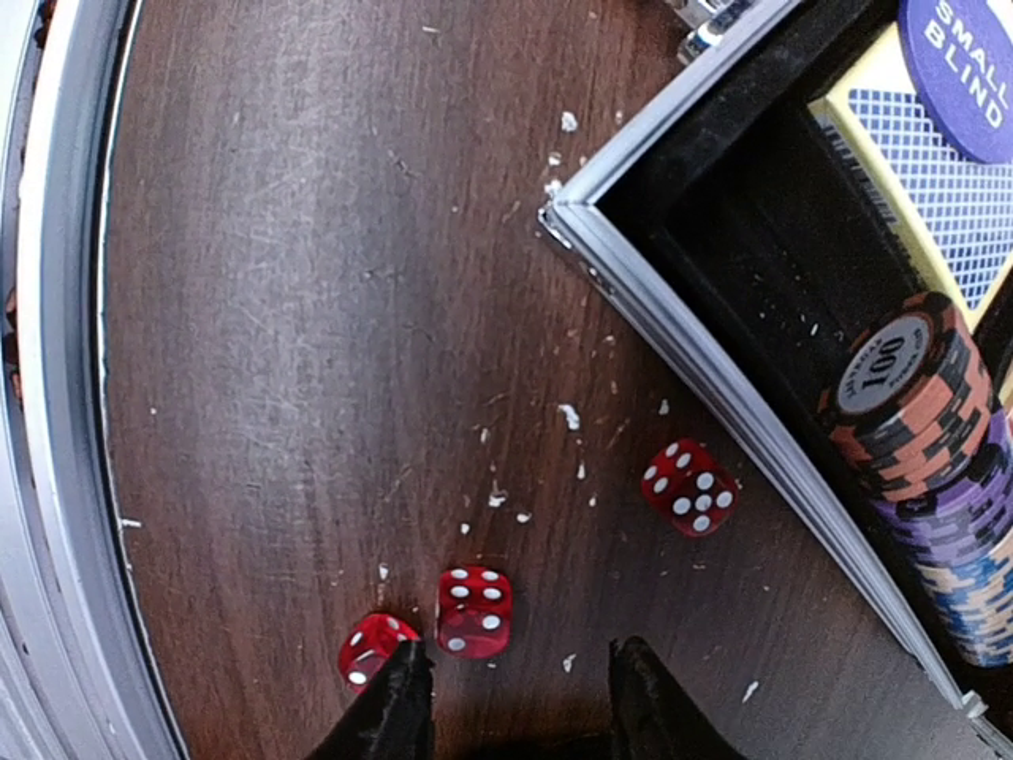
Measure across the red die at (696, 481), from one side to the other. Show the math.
Actual size ~ 1.5 cm
Edge pixels: (663, 514), (716, 462)
Size in the image = sqrt((716 - 663)**2 + (514 - 462)**2) = 74 px
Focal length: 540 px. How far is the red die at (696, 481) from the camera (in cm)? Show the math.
Depth = focal length * actual size / size in the image = 540 * 1.5 / 74 = 10.9 cm
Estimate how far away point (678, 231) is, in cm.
9.8
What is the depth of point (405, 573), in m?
0.12
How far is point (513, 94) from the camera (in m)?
0.10
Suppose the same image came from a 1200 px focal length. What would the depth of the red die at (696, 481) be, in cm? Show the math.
Depth = focal length * actual size / size in the image = 1200 * 1.5 / 74 = 24.3 cm
